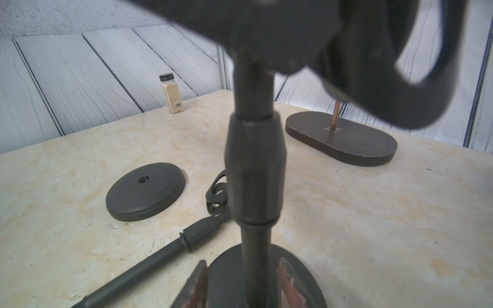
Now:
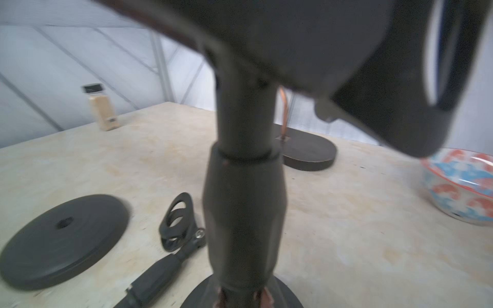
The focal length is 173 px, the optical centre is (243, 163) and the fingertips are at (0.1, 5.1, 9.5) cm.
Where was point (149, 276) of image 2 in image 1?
[195, 227]
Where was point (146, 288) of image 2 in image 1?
[193, 235]
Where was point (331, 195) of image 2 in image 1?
[378, 193]
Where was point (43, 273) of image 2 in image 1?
[130, 210]
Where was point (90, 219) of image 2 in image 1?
[159, 179]
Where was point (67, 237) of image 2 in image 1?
[144, 189]
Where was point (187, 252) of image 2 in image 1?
[225, 218]
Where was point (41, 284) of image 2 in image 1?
[129, 217]
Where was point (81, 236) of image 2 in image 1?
[153, 190]
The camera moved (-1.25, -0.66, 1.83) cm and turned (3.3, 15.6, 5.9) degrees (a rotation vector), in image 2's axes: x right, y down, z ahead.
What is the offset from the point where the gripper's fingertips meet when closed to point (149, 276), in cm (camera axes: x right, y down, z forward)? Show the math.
Same point in image 1: (195, 227)
Lens distortion: small, but non-square pixels can throw off triangulation
Depth ≈ 14.9 cm
Right of the camera ≈ -8.2 cm
Down from the camera ≈ 9.0 cm
From the fingertips = (right, down, depth) - fingertips = (-8.2, 9.0, 14.9) - (0.1, 5.1, 9.5) = (-8.3, 3.9, 5.4) cm
Would closing now pinch that exact spot? no
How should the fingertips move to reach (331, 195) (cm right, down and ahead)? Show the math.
Same point in image 1: (378, 193)
Lens distortion: small
With the camera's turn undone = (378, 193) rotated by (-3.3, -15.6, -5.9) degrees = (317, 188)
Disparity in x = 317 - 331 = -14 px
Pixels from centre = 317 - 243 = 74 px
Depth = (focal length * move right - pixels from centre * move ahead) / disparity = (173 * (-1.25) - 74 * 1.83) / (-14) = (-216.25 - 135.42) / (-14) = -351.67 / (-14) = 25.1 cm
Right of the camera ≈ 12.8 cm
Down from the camera ≈ 4.2 cm
From the fingertips = (right, down, depth) - fingertips = (12.8, 4.2, 25.1) - (0.1, 5.1, 9.5) = (12.7, -0.9, 15.6) cm
Would closing now pinch that exact spot? no
